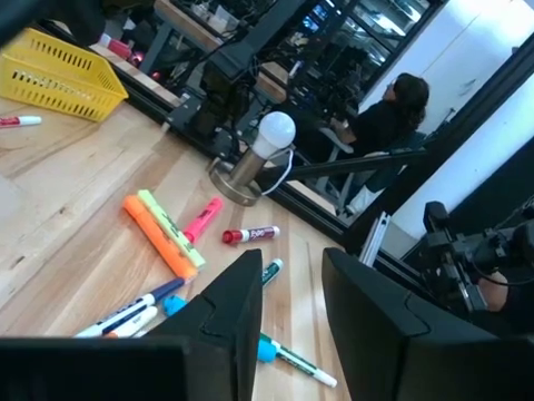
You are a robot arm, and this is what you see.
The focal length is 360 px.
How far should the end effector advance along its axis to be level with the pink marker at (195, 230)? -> 30.6 cm
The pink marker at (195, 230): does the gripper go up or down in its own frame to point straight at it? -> down
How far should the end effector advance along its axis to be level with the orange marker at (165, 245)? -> 24.8 cm
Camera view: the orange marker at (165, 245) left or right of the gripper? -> left
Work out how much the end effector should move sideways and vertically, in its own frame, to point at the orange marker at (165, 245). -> left: 11.5 cm, then down: 11.7 cm
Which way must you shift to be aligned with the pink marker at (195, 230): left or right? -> left
